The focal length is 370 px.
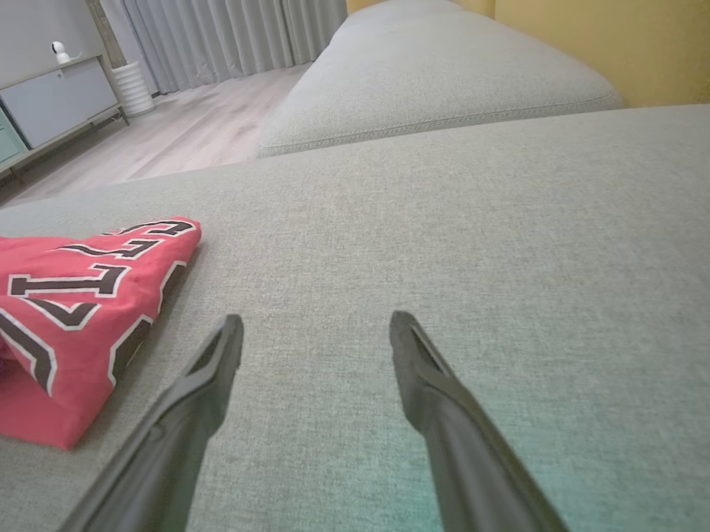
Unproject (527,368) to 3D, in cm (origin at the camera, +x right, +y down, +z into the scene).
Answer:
(6.7, 4.0, 14.8)

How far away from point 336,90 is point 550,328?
0.605 meters

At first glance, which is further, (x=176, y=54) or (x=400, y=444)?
(x=176, y=54)

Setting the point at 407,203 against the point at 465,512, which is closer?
the point at 465,512

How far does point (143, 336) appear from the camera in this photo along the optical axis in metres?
0.171

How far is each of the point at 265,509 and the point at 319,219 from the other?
0.576 ft

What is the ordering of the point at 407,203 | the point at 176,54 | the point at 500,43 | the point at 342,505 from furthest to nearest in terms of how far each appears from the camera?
1. the point at 176,54
2. the point at 500,43
3. the point at 407,203
4. the point at 342,505

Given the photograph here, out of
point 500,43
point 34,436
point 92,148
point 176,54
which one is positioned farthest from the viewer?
point 176,54

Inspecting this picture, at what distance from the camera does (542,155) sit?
0.944ft

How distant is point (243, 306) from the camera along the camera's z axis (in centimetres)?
19.2

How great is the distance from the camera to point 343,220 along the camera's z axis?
24.4 cm

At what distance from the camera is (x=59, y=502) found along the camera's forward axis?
0.420ft

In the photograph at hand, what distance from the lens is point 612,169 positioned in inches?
10.13

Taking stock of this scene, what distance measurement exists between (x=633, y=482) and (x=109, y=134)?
3191 mm

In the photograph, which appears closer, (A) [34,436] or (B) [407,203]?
(A) [34,436]

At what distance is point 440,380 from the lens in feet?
0.265

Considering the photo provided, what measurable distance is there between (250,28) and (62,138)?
1886 mm

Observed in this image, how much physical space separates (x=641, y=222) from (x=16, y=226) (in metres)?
0.541

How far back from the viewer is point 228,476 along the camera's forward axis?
12.9 cm

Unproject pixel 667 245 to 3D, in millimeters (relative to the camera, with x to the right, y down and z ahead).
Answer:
(150, -9, 191)

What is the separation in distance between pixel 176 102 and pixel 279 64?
0.970 m

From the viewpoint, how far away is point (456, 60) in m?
0.656

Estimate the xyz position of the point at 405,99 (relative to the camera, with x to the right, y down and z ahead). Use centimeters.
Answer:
(7.4, -24.8, 57.9)
